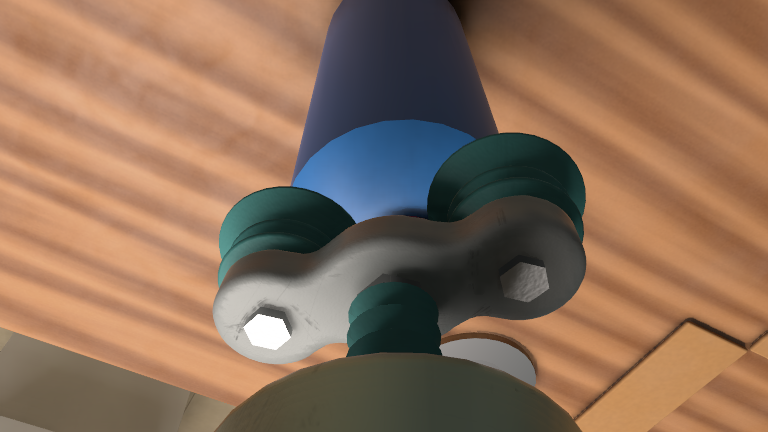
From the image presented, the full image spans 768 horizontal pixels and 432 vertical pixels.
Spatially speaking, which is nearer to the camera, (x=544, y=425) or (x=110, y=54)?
(x=544, y=425)

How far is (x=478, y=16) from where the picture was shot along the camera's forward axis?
1.060 ft

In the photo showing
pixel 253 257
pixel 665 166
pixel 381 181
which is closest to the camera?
pixel 253 257

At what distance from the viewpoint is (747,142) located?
1.196 feet

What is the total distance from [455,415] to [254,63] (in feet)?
0.999

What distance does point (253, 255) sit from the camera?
11.8cm

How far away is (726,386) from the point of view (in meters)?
0.485

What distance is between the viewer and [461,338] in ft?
1.469

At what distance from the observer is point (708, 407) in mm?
499

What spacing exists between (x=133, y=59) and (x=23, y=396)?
1321 millimetres

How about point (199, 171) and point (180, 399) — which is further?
point (180, 399)

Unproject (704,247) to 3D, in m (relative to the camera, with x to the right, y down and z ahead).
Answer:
(0.212, 0.021, 0.408)

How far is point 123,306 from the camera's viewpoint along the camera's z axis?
437mm

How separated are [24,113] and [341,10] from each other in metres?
0.197

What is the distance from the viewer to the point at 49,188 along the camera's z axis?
38.2cm

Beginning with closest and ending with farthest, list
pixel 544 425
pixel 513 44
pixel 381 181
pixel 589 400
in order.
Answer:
pixel 544 425
pixel 381 181
pixel 513 44
pixel 589 400

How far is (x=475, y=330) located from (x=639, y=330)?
0.393 feet

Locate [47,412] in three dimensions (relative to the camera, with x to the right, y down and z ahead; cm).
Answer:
(-74.7, 43.6, 137.0)

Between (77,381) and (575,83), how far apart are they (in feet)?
4.811

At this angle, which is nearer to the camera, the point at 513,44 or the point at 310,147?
the point at 310,147

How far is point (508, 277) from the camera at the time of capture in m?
0.106

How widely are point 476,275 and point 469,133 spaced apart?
0.076m

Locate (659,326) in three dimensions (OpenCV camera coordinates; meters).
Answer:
(0.200, 0.080, 0.448)
